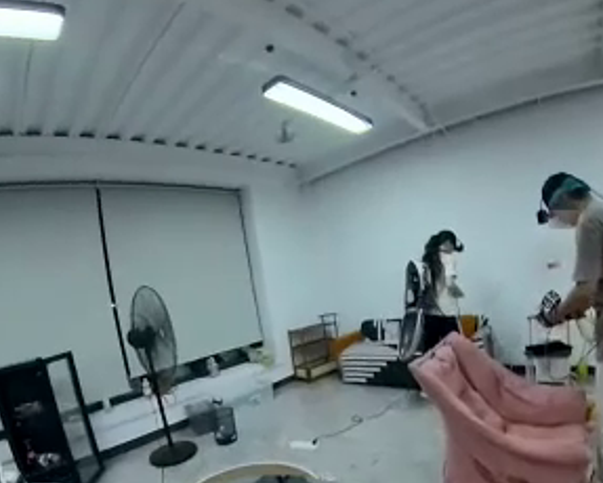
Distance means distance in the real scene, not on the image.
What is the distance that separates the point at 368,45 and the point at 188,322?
3222 mm

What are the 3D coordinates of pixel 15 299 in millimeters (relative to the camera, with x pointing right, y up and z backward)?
(-2577, -363, -2255)

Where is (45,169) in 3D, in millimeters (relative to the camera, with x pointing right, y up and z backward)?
(-2327, 805, -2537)

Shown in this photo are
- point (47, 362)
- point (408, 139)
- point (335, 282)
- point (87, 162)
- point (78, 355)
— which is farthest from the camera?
point (335, 282)

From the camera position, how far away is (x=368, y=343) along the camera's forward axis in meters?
3.87

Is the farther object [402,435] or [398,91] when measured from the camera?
[398,91]

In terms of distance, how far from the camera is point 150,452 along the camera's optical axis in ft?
7.42

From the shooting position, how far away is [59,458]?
162.2cm

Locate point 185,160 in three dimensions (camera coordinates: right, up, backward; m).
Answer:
(-1.303, 0.966, -3.628)

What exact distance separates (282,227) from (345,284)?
119.8 centimetres

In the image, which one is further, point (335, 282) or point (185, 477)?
point (335, 282)

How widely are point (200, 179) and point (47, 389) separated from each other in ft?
9.05

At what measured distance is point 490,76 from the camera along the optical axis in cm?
290.9

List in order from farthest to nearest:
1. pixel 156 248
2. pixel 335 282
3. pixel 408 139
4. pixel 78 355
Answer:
pixel 335 282 > pixel 408 139 > pixel 156 248 > pixel 78 355

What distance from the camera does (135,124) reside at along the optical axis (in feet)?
9.44

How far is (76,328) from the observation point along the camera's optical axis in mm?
2575

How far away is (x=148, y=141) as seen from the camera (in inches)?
128.84

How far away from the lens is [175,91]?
258.3 centimetres

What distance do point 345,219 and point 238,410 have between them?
114.38 inches

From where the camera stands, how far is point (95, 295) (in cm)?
279.3

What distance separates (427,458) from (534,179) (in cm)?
295.0

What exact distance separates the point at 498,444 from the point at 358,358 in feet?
9.21
